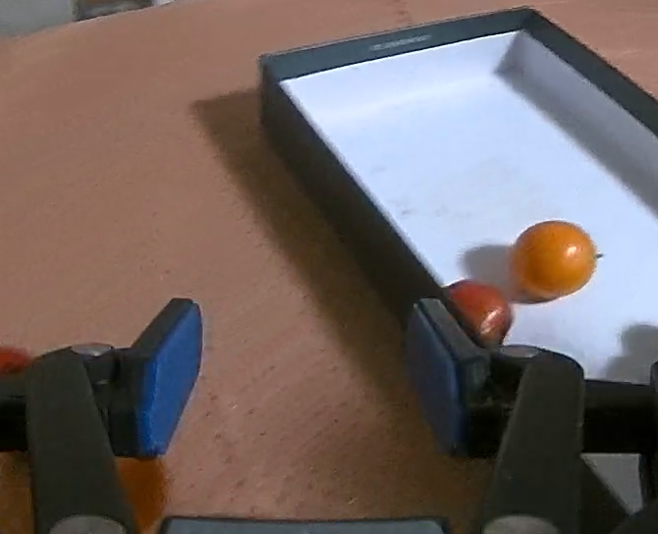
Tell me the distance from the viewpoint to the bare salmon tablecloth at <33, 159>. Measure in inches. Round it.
That's 13 inches.
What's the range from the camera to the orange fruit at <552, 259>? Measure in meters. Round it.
Its depth is about 0.28 meters.
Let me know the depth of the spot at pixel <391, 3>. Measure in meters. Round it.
The camera is 0.48 meters from the spot at pixel <391, 3>.
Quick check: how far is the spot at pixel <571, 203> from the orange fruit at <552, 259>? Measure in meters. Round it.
About 0.08 meters, straight-line.
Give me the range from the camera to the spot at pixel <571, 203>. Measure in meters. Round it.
Its depth is about 0.34 meters.
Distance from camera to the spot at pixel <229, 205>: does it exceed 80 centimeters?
No
